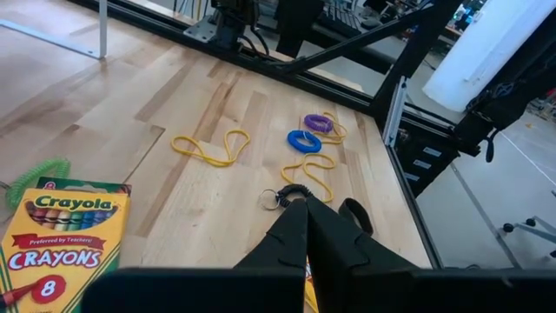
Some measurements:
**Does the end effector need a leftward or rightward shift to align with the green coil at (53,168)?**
left

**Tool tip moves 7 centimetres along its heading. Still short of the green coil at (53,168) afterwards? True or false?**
true

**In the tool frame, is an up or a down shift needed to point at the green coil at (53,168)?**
down

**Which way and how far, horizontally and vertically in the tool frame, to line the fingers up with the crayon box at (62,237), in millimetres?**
left 170 millimetres / down 69 millimetres

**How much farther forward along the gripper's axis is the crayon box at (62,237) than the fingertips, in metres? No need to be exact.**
roughly 0.08 metres

